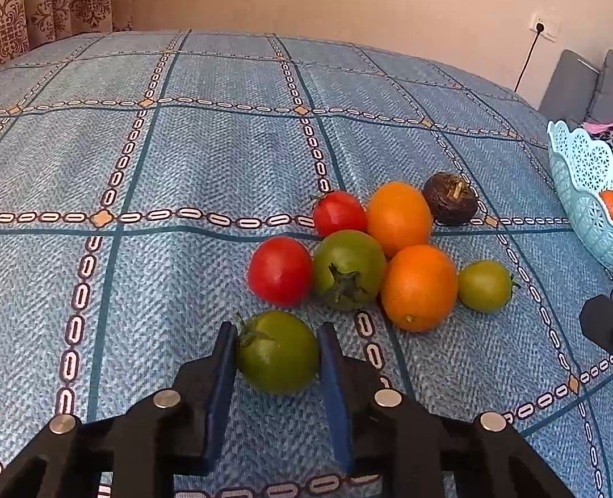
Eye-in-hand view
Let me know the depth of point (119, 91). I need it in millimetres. It's 245 millimetres away.
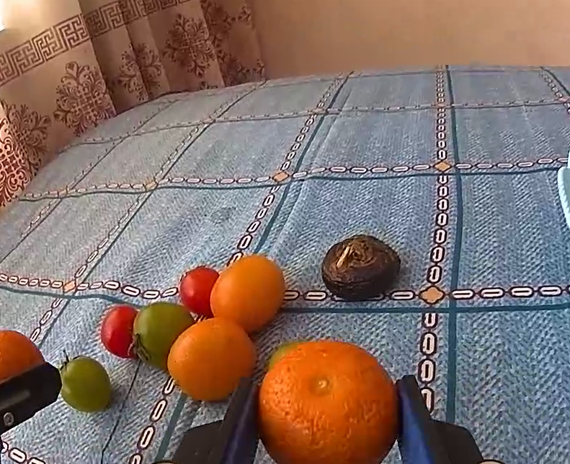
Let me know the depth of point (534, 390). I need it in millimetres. It's 160 millimetres away.
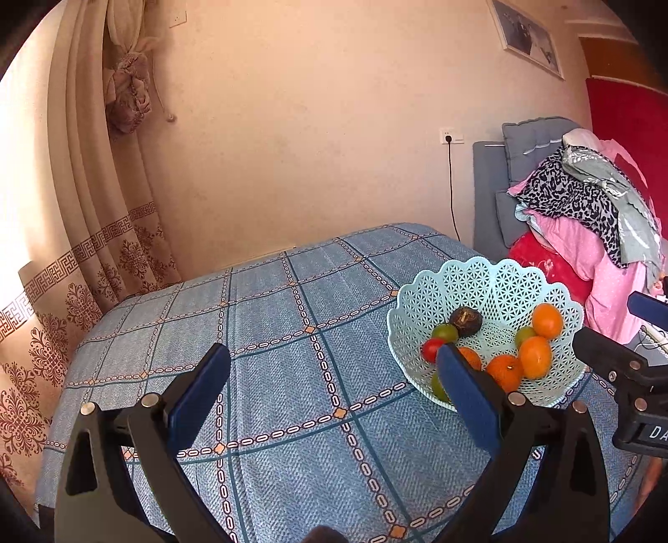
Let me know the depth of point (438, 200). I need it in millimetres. It's 1320 millimetres away.
